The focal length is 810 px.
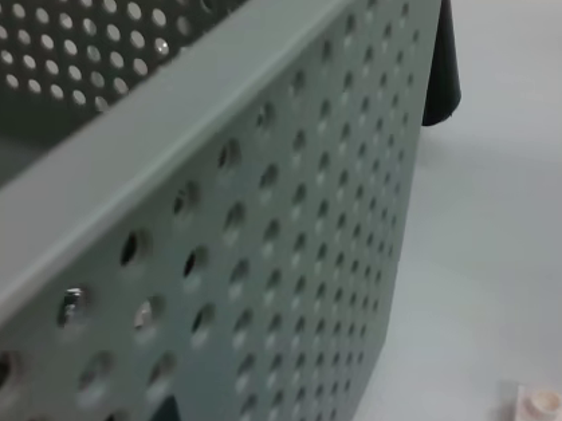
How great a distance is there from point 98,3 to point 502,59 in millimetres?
216

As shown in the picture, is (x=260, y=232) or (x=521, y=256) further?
(x=521, y=256)

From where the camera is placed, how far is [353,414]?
22.7 cm

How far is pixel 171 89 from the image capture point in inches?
3.29

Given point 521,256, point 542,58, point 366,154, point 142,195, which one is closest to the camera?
point 142,195

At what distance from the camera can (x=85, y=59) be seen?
301 mm

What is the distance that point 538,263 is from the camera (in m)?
0.296

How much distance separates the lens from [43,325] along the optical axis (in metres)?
0.079

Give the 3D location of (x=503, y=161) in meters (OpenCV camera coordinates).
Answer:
(0.094, -0.021, 0.345)

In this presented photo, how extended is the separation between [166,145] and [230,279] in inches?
1.67

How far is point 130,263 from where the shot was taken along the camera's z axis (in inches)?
3.54

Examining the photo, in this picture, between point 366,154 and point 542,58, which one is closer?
point 366,154

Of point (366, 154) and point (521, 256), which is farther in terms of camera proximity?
point (521, 256)

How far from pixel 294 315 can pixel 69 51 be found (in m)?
0.192

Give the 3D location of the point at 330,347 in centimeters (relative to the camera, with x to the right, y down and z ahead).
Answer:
(1.1, 3.0, 17.7)

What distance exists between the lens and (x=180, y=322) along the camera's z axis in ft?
0.342

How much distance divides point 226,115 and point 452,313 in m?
0.210

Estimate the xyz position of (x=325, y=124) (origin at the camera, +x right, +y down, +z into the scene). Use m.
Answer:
(0.007, -0.014, 0.134)

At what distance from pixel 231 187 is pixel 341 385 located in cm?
10.3

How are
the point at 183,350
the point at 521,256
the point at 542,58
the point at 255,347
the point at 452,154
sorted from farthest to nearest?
1. the point at 542,58
2. the point at 452,154
3. the point at 521,256
4. the point at 255,347
5. the point at 183,350

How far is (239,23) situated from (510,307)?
0.209 meters

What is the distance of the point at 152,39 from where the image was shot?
283 millimetres

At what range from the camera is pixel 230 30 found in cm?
9.4
